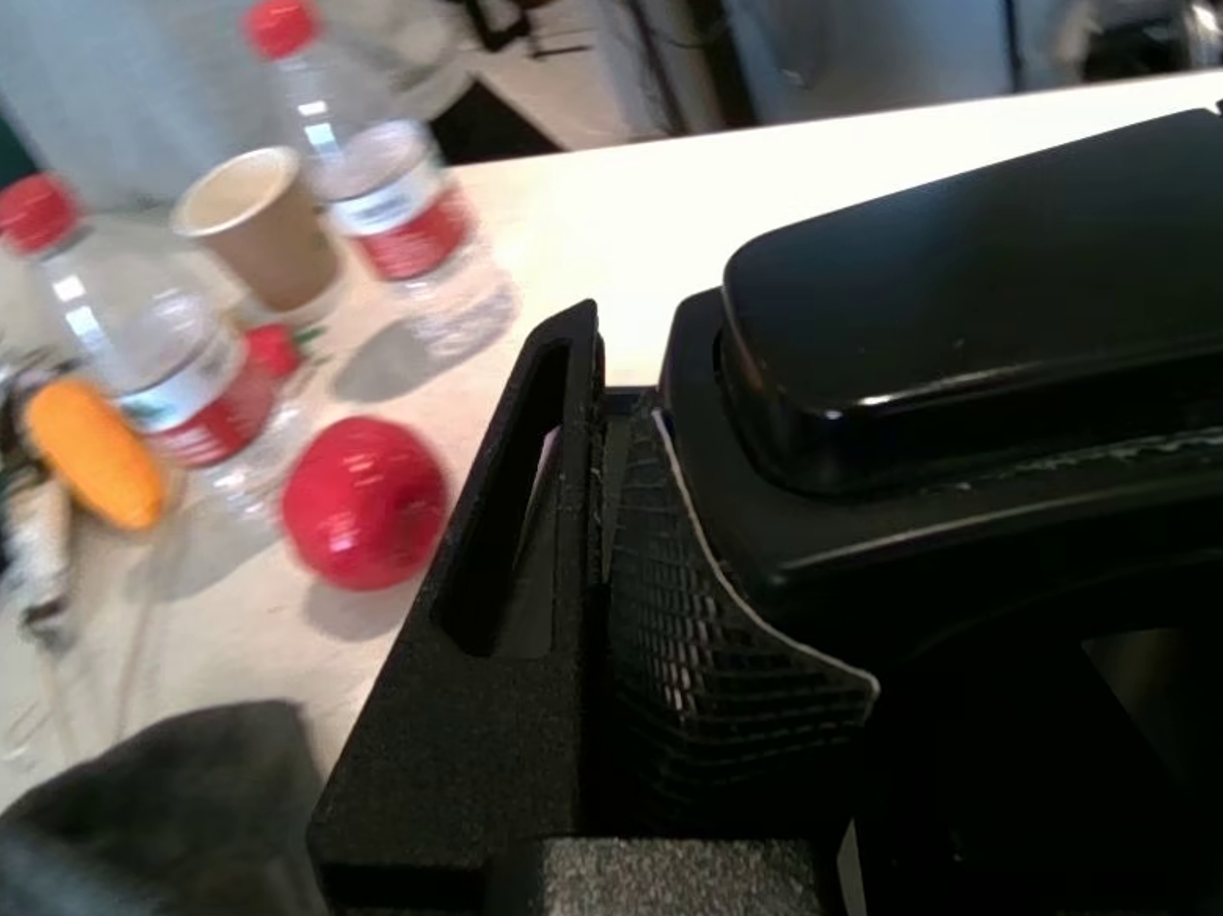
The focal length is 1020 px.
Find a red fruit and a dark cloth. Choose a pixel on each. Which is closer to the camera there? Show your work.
Red fruit: pixel (365, 489), depth ~ 45.2 cm
Dark cloth: pixel (483, 132), depth ~ 84.3 cm
Comparison: 45.2 < 84.3
Answer: red fruit
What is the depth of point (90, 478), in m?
0.576
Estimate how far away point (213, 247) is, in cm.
62.1
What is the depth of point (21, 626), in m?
0.560
